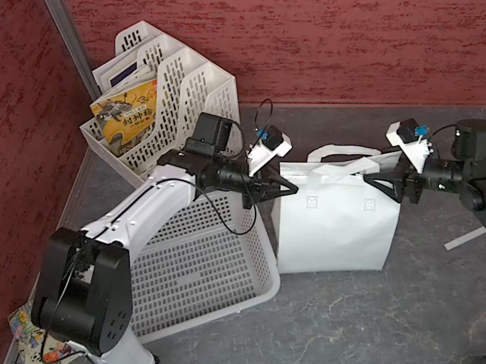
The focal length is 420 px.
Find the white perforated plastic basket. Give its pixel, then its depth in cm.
(213, 256), 92.7 cm
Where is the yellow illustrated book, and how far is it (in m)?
(124, 117), 0.983 m
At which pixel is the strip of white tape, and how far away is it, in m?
(456, 242), 0.959 m
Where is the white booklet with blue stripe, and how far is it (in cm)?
(130, 73), 96.8 cm
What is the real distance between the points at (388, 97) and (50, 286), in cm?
102.4
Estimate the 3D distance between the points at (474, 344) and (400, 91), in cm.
69.1
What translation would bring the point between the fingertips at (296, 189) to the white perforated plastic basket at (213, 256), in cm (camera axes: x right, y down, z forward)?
-18.1, 16.3, 13.3
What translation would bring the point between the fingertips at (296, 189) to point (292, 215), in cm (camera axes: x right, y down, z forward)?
-0.6, 5.0, 1.1
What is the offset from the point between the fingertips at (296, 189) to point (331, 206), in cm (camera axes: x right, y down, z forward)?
6.8, 3.4, 0.8
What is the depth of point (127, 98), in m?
0.950
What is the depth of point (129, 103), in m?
0.966
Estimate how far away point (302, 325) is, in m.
0.842
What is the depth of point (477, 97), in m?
1.245
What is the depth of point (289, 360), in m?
0.801
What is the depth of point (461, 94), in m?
1.240
